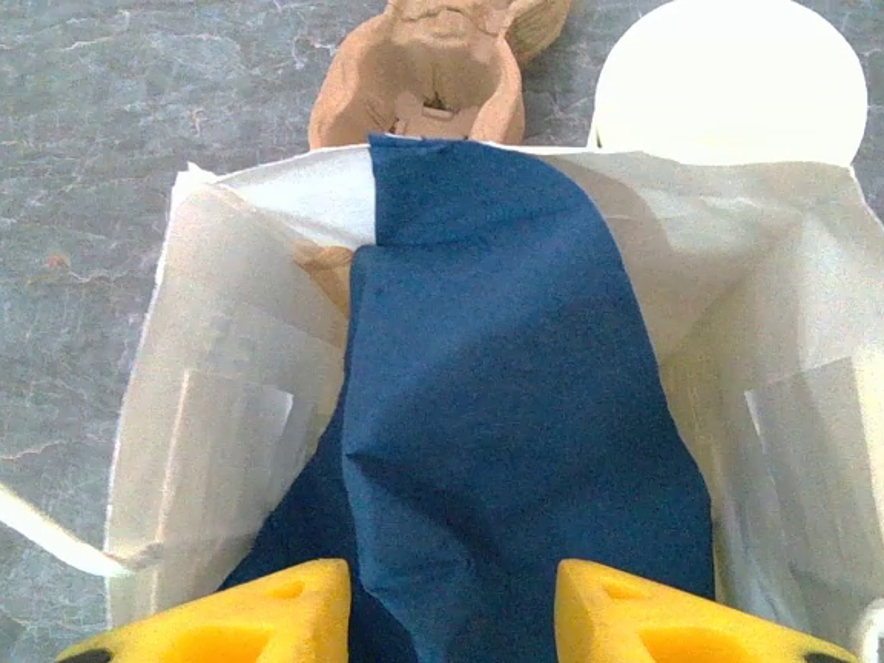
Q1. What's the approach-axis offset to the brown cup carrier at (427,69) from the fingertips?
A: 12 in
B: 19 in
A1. A

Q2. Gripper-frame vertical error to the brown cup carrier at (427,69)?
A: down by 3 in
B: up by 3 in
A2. B

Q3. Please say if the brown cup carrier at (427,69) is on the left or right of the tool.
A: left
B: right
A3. A

